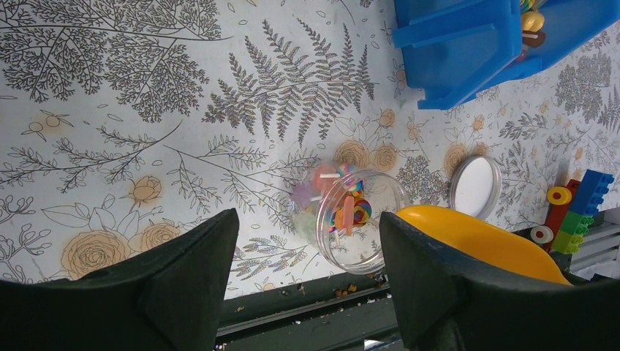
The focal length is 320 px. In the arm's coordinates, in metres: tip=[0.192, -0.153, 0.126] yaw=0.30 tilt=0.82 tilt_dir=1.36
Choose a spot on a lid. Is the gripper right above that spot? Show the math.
Lid: at (477, 179)
Where the gripper would land: (239, 179)
Offset right in the picture: about 0.294 m
Offset up in the picture: about -0.025 m
Picture right, in the arm's axes = (cos(yaw), sin(yaw)) = (cos(0.30), sin(0.30)) = (0.955, 0.296)
Picture up, in the arm's axes = (-sin(yaw), cos(yaw)) = (-0.296, 0.955)
Move = offset right * picture right + offset up * picture up = 0.294 * (0.955, 0.296) + (-0.025) * (-0.296, 0.955) = (0.288, 0.063) m
Target = tip + move = (0.192, -0.153) + (0.288, 0.063) = (0.480, -0.090) m
Distance to move = sqrt(0.288^2 + 0.063^2) = 0.295 m
Lined up (within 0.02 m)? 0.295 >= 0.02, so no
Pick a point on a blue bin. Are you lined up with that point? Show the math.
Blue bin: at (457, 36)
Where the gripper would land: (239, 179)
Offset right in the picture: about 0.144 m
Offset up in the picture: about 0.107 m
Picture right, in the arm's axes = (cos(yaw), sin(yaw)) = (cos(0.30), sin(0.30)) = (0.955, 0.296)
Picture up, in the arm's axes = (-sin(yaw), cos(yaw)) = (-0.296, 0.955)
Move = offset right * picture right + offset up * picture up = 0.144 * (0.955, 0.296) + 0.107 * (-0.296, 0.955) = (0.106, 0.145) m
Target = tip + move = (0.192, -0.153) + (0.106, 0.145) = (0.298, -0.008) m
Distance to move = sqrt(0.106^2 + 0.145^2) = 0.180 m
Lined up (within 0.02 m)? 0.180 >= 0.02, so no
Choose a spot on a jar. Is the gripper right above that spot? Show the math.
Jar: at (349, 246)
Where the gripper would land: (239, 179)
Offset right in the picture: about 0.109 m
Offset up in the picture: about -0.079 m
Picture right, in the arm's axes = (cos(yaw), sin(yaw)) = (cos(0.30), sin(0.30)) = (0.955, 0.296)
Picture up, in the arm's axes = (-sin(yaw), cos(yaw)) = (-0.296, 0.955)
Move = offset right * picture right + offset up * picture up = 0.109 * (0.955, 0.296) + (-0.079) * (-0.296, 0.955) = (0.127, -0.043) m
Target = tip + move = (0.192, -0.153) + (0.127, -0.043) = (0.319, -0.196) m
Distance to move = sqrt(0.127^2 + (-0.043)^2) = 0.134 m
Lined up (within 0.02 m)? 0.134 >= 0.02, so no
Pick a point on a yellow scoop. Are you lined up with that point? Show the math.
Yellow scoop: at (485, 241)
Where the gripper would land: (239, 179)
Offset right in the picture: about 0.144 m
Offset up in the picture: about -0.039 m
Picture right, in the arm's axes = (cos(yaw), sin(yaw)) = (cos(0.30), sin(0.30)) = (0.955, 0.296)
Picture up, in the arm's axes = (-sin(yaw), cos(yaw)) = (-0.296, 0.955)
Move = offset right * picture right + offset up * picture up = 0.144 * (0.955, 0.296) + (-0.039) * (-0.296, 0.955) = (0.149, 0.005) m
Target = tip + move = (0.192, -0.153) + (0.149, 0.005) = (0.341, -0.148) m
Distance to move = sqrt(0.149^2 + 0.005^2) = 0.149 m
Lined up (within 0.02 m)? 0.149 >= 0.02, so no
